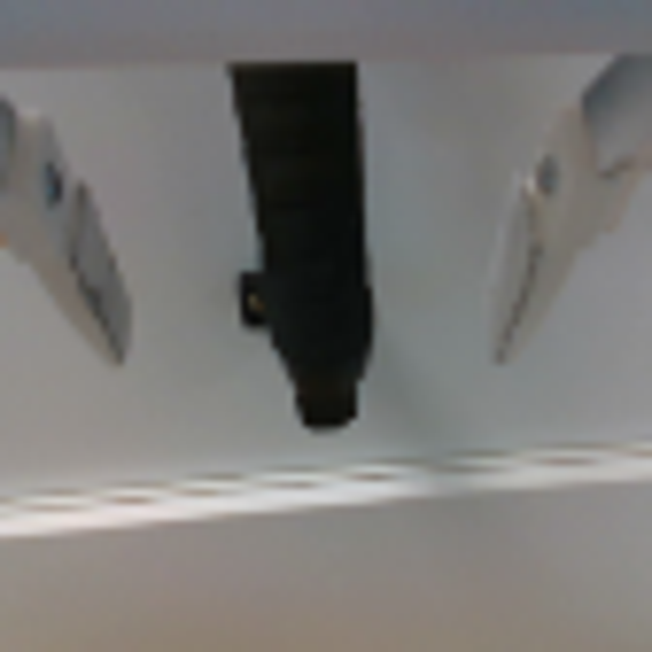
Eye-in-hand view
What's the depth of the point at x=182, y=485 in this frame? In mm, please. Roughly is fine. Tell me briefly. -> Approximately 380 millimetres.
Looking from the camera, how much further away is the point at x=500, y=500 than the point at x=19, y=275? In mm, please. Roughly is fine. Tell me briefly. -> About 70 millimetres.
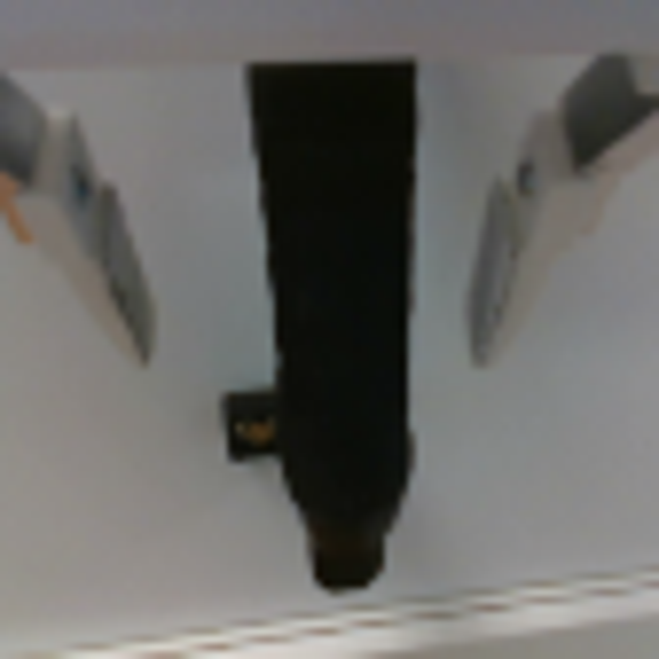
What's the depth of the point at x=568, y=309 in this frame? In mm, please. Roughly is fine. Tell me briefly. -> Approximately 283 millimetres.
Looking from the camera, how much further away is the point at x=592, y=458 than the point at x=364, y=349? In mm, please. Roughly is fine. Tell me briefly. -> About 146 millimetres.
